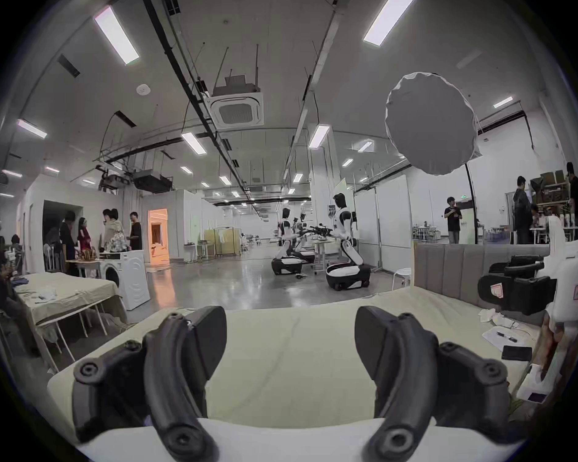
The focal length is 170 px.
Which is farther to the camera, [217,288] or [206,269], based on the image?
[206,269]

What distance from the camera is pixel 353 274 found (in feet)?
8.235

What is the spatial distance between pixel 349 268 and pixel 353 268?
6.6 cm

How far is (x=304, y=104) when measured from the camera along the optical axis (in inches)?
146.73

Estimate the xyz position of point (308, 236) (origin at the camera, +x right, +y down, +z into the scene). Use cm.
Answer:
(58.6, 16.6, 522.0)

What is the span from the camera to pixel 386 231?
3108 millimetres

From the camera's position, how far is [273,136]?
6.684 meters

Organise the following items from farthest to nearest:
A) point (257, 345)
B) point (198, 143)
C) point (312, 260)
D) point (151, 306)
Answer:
point (312, 260) > point (198, 143) > point (151, 306) > point (257, 345)

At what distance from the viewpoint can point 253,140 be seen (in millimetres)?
6838

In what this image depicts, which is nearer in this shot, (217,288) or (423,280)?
(423,280)

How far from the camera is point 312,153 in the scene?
6250 millimetres

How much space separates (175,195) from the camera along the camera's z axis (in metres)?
6.231

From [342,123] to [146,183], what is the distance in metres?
8.098

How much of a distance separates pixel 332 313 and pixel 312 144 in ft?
15.466

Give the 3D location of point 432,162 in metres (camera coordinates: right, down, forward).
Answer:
(1.178, -0.567, 1.033)

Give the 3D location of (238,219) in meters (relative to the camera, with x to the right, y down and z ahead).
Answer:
(-2.406, -0.566, 8.033)

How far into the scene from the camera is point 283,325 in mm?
870

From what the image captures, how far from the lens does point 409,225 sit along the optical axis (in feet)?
7.896

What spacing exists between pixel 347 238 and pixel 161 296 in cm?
338.3

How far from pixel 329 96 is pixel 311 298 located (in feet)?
18.745

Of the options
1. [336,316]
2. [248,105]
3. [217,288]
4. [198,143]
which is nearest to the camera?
[336,316]

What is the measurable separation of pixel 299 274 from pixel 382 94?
598.5 centimetres
